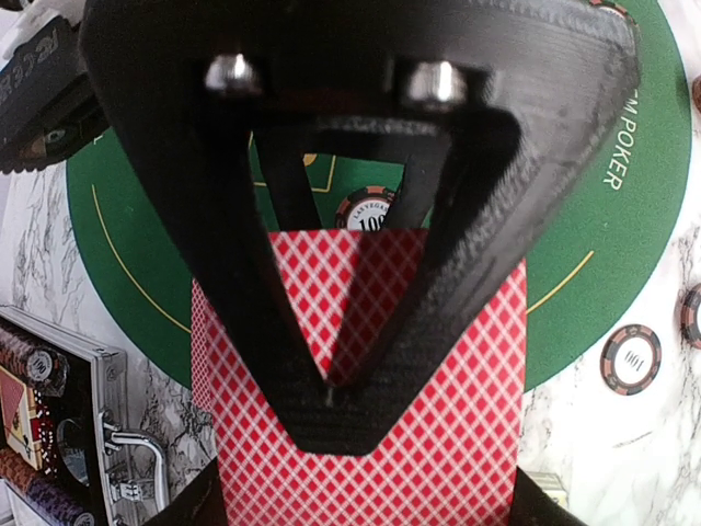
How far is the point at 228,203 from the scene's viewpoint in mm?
41

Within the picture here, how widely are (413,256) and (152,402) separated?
0.237 metres

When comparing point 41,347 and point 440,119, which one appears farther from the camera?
point 41,347

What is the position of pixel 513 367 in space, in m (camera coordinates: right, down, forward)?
(0.029, 0.018, 0.062)

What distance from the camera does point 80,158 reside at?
0.241 metres

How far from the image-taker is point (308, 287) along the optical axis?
65mm

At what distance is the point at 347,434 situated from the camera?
61mm

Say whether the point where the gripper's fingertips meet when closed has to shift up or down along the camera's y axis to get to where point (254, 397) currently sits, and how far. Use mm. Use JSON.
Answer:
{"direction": "up", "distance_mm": 28}

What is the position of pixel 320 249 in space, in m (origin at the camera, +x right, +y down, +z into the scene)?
(-0.007, -0.004, 0.065)

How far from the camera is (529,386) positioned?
0.171m

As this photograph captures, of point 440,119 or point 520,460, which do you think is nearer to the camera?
point 440,119

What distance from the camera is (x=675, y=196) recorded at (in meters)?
0.156

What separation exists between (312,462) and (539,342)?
5.77 inches

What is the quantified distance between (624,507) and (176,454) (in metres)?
0.299

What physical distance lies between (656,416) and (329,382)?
21.2 cm

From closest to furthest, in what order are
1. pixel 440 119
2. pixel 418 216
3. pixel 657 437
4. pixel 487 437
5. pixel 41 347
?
pixel 440 119 → pixel 487 437 → pixel 418 216 → pixel 657 437 → pixel 41 347

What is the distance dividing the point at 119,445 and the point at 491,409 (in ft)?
0.808

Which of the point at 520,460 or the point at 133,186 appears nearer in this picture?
the point at 520,460

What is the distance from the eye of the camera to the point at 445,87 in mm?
34

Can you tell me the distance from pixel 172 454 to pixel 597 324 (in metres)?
0.279

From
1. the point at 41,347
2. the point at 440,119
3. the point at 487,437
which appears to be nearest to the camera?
the point at 440,119

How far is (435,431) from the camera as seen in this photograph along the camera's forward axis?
0.207 feet

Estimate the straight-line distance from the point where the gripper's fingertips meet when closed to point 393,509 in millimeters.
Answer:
31

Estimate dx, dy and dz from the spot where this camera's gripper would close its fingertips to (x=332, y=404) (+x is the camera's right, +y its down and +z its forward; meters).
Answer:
(-0.005, -0.031, -0.035)

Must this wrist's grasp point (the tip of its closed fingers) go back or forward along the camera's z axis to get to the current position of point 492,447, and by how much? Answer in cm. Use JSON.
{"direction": "back", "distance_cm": 3.1}

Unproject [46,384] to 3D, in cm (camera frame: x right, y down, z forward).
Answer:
(-25.6, 9.3, 22.0)

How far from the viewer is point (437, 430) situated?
63 millimetres
